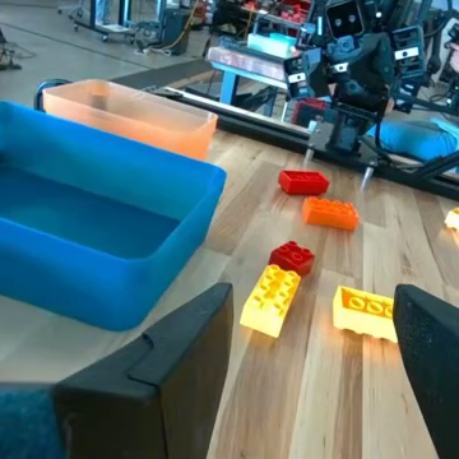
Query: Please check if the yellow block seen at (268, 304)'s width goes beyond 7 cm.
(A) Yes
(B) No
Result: B
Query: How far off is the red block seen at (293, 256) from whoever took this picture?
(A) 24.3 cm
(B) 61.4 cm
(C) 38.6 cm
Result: C
